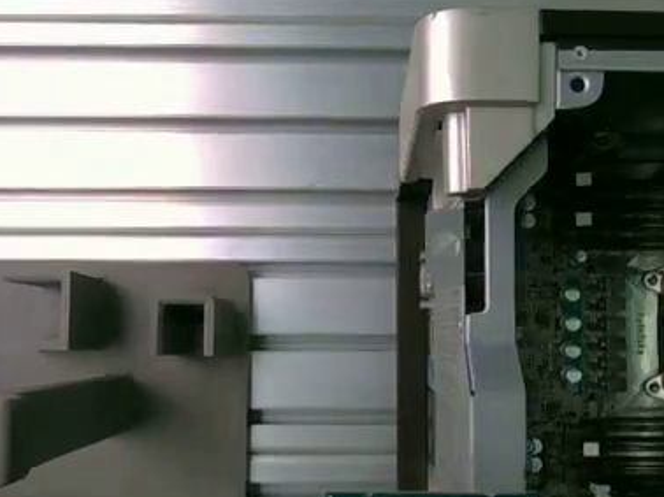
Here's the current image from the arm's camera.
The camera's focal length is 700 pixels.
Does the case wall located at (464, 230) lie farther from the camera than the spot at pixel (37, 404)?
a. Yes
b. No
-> b.
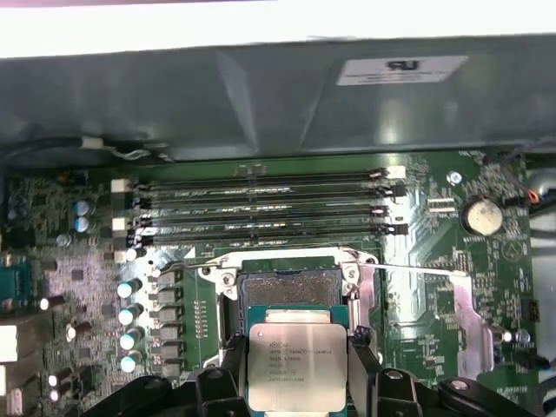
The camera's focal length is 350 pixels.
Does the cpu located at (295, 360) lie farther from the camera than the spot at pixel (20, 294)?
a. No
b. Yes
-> a.
